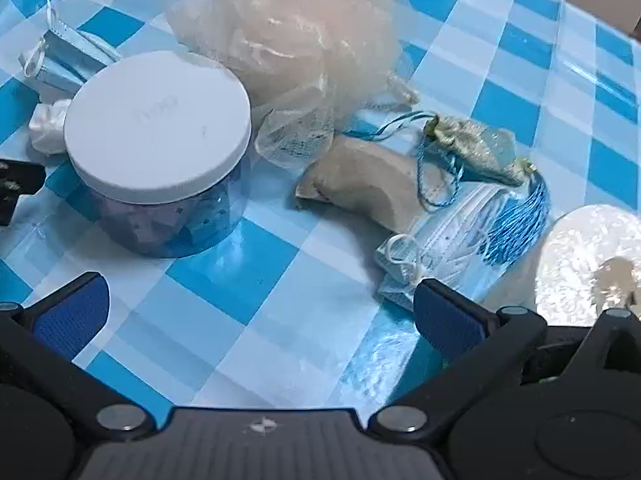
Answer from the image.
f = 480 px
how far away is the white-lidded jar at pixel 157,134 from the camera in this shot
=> 23.1 centimeters from the camera.
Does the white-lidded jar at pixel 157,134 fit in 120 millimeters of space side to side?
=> Yes
